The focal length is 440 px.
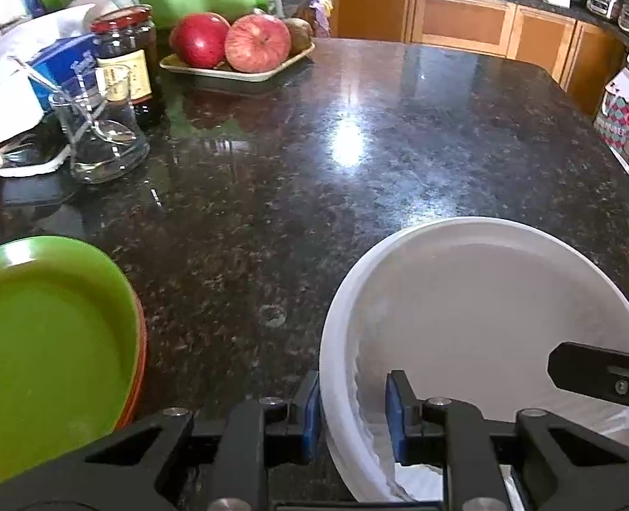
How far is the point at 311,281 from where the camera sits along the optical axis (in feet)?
0.913

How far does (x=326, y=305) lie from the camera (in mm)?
264

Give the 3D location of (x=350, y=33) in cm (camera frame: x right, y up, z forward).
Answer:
(19.0, 134.5, 237.4)

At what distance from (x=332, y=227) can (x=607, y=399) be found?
227mm

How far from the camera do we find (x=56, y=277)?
261 mm

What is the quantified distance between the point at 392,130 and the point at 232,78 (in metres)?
0.232

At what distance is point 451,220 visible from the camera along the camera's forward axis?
0.531 ft

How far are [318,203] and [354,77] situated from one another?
0.874ft

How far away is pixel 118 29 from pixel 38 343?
0.307m

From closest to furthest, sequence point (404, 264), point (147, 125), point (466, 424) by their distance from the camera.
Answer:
point (466, 424) < point (404, 264) < point (147, 125)

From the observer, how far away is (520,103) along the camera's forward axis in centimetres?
48.8

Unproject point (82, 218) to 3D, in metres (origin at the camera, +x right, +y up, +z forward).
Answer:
(-0.200, 0.033, 0.333)

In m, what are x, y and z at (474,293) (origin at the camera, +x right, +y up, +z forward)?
(0.066, -0.015, 0.170)

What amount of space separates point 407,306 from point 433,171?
0.236m

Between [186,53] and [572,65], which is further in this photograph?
[572,65]

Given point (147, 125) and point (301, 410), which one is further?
point (147, 125)

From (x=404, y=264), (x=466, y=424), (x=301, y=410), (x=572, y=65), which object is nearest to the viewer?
(x=466, y=424)

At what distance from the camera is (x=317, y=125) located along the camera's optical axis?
0.426 m

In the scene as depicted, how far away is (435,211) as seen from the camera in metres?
0.329

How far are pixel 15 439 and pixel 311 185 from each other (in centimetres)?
28.5

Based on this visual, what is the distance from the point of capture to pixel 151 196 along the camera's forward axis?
13.76 inches

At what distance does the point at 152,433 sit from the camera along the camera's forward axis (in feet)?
0.279
